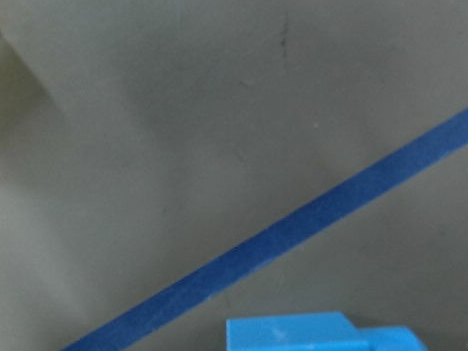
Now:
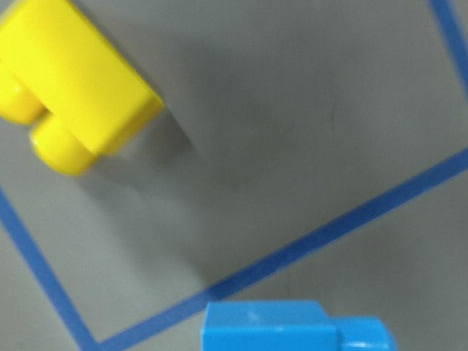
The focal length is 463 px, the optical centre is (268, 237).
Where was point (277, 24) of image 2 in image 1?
out of view
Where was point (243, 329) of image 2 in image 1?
moved
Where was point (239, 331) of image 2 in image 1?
moved
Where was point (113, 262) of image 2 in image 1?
out of view
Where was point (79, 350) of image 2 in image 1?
out of view
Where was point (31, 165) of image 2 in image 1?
out of view
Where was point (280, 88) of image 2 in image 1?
out of view
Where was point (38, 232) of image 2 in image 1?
out of view
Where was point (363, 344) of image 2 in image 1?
moved
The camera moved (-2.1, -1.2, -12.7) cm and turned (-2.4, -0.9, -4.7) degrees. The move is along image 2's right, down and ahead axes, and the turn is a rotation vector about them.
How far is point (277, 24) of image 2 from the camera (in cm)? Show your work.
Same point in image 1: out of view, so can't triangulate
Depth ≈ 25.4 cm
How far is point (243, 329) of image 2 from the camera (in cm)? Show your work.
Same point in image 1: it moved, so can't triangulate
Depth ≈ 13.5 cm
